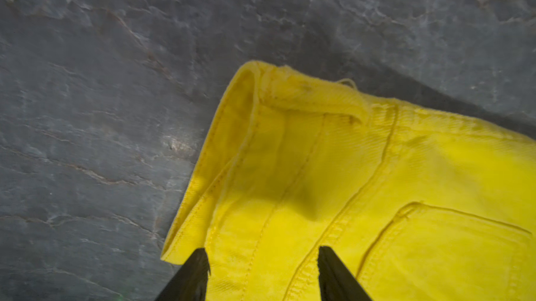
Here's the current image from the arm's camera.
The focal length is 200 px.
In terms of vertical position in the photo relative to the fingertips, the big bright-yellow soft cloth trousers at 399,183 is further up.
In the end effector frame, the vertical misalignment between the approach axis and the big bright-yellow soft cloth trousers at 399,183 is 17 mm up.
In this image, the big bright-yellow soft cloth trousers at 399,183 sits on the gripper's right.
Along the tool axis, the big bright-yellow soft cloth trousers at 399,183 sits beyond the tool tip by 33 mm.
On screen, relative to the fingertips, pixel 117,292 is lower.
